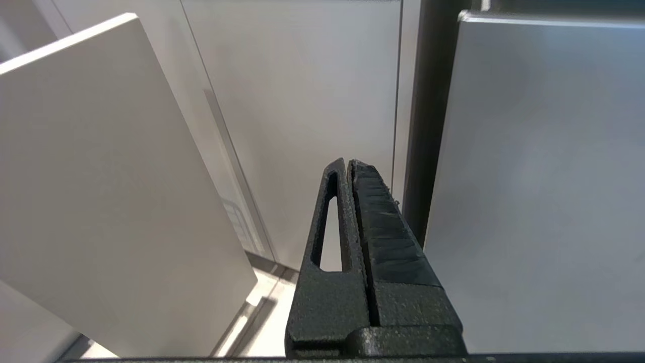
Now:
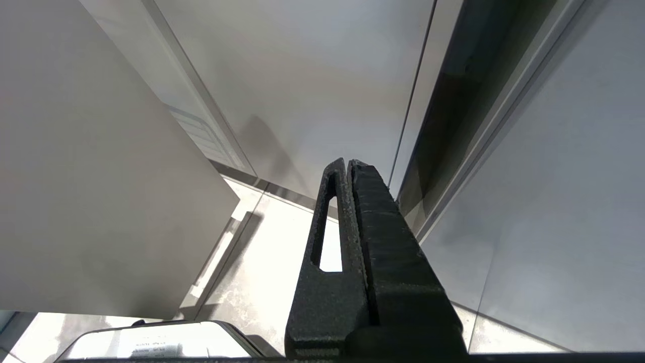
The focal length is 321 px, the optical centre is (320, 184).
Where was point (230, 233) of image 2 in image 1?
[244, 317]
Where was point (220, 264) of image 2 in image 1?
[232, 348]
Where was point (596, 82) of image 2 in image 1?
[469, 135]
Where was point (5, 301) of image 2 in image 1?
[75, 317]
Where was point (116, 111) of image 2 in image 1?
[183, 184]
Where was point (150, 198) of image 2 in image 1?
[189, 260]
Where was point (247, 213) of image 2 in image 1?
[262, 298]
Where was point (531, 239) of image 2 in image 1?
[488, 270]
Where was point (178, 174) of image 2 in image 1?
[213, 244]
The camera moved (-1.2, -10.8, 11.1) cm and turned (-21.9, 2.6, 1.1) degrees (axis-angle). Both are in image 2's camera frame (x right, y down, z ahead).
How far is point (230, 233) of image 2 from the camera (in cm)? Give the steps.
Match in image 1: (244, 317)
Lens distortion: small
Without the rotation = (244, 317) rotated by (21.9, -2.6, -1.1) degrees = (236, 190)
Parallax in y = 190 - 233 = -43 px
Pixels from centre = 190 - 184 = 6 px
Depth = (focal length * move down - pixels from centre * move ahead) / parallax = (321 * (-10.8) - 6 * 11.1) / (-43) = (-3466.8 - 66.6) / (-43) = -3533.4 / (-43) = 82.2 cm
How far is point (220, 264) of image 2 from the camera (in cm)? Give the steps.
Match in image 1: (232, 348)
Lens distortion: small
Without the rotation = (232, 348) rotated by (21.9, -2.6, -1.1) degrees = (228, 216)
Parallax in y = 216 - 264 = -48 px
Pixels from centre = 216 - 184 = 32 px
Depth = (focal length * move down - pixels from centre * move ahead) / parallax = (321 * (-10.8) - 32 * 11.1) / (-48) = (-3466.8 - 355.2) / (-48) = -3822 / (-48) = 79.6 cm
